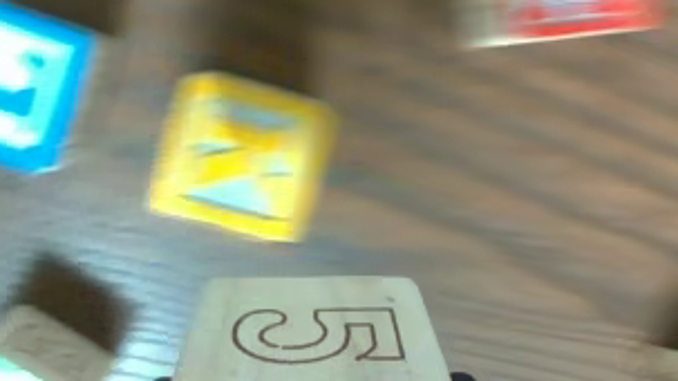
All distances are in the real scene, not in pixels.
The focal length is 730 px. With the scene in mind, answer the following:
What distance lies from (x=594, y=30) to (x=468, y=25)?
0.035m

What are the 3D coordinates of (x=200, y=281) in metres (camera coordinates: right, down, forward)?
(-0.036, 0.023, 0.186)

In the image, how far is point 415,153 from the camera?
0.616 ft

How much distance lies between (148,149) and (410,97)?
67 millimetres

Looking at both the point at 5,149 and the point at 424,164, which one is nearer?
the point at 5,149

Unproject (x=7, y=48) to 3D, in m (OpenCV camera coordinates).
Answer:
(-0.067, -0.029, 0.142)

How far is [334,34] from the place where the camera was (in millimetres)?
181

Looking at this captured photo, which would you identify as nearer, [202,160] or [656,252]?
[202,160]

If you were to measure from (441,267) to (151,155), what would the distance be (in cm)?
8.0

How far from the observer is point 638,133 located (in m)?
0.195

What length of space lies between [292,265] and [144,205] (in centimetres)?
4.1

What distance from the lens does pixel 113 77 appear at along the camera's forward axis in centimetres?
17.5

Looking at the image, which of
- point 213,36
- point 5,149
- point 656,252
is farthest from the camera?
point 656,252

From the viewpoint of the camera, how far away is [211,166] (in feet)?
0.496

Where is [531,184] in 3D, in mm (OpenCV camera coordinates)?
(50, -2, 193)

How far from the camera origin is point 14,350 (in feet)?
0.519

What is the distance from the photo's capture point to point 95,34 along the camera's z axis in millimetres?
168

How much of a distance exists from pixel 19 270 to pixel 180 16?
0.247ft

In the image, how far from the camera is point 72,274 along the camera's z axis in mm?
182

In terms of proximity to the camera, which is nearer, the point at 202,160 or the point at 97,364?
the point at 202,160

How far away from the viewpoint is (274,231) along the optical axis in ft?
0.510

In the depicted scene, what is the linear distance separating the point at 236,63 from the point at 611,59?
97 mm

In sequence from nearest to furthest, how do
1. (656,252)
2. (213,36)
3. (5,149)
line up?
1. (5,149)
2. (213,36)
3. (656,252)
